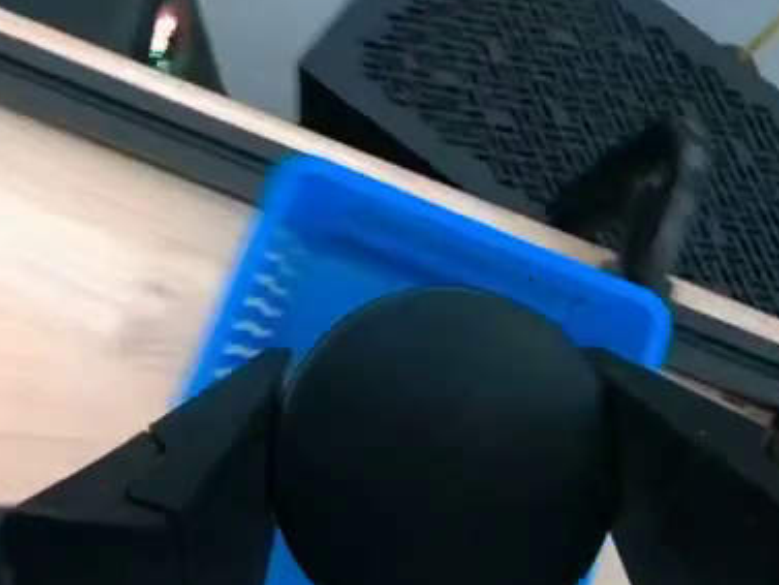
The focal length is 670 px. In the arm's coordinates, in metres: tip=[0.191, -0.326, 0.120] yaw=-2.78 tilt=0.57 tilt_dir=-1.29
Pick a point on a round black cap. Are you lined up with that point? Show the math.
Round black cap: at (447, 443)
Where the gripper would land: (431, 373)
Error right in the picture ≈ -0.002 m
Error up in the picture ≈ -0.010 m
Picture right, in the arm's axes = (cos(yaw), sin(yaw)) = (cos(-2.78), sin(-2.78)) = (-0.935, -0.354)
Picture up, in the arm's axes = (-sin(yaw), cos(yaw)) = (0.354, -0.935)
Move = error right × picture right + error up × picture up = -0.002 × (-0.935, -0.354) + (-0.010) × (0.354, -0.935) = (-0.002, 0.010) m
Target = tip + move = (0.191, -0.326) + (-0.002, 0.010) = (0.189, -0.316) m
Distance to move = √((-0.002)² + 0.010²) = 0.010 m
Lined up (within 0.02 m)? 0.010 < 0.02, so yes
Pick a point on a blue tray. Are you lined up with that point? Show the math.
Blue tray: at (325, 236)
Where the gripper would land: (431, 373)
Error right in the picture ≈ -0.019 m
Error up in the picture ≈ 0.048 m
Picture right, in the arm's axes = (cos(yaw), sin(yaw)) = (cos(-2.78), sin(-2.78)) = (-0.935, -0.354)
Picture up, in the arm's axes = (-sin(yaw), cos(yaw)) = (0.354, -0.935)
Move = error right × picture right + error up × picture up = -0.019 × (-0.935, -0.354) + 0.048 × (0.354, -0.935) = (0.035, -0.038) m
Target = tip + move = (0.191, -0.326) + (0.035, -0.038) = (0.226, -0.364) m
Distance to move = √(0.035² + (-0.038)²) = 0.052 m
Lined up (within 0.02 m)? 0.052 ≥ 0.02, so no
